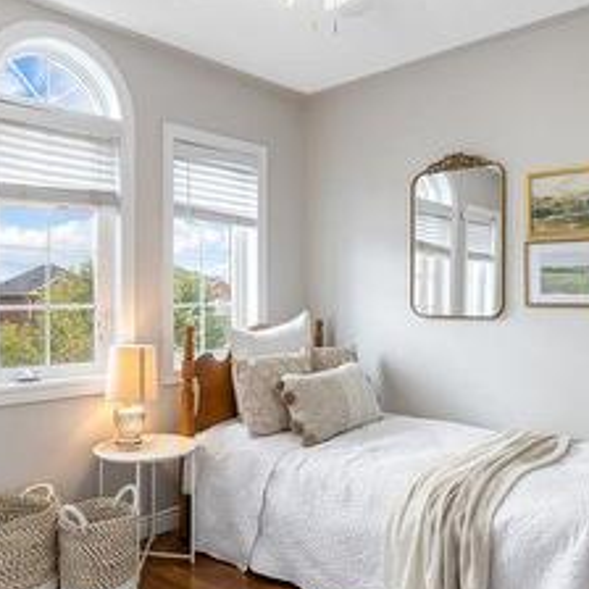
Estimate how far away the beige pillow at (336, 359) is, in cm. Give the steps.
Edges: (311, 359), (357, 356)
Actual size: about 25.7 cm
Size in pixels = sqrt((357 - 311)^2 + (359 - 356)^2) = 46 px
Focal length: about 600 px
Depth = focal length * actual size / size in pixels = 600 * 25.7 / 46 = 335.2 cm
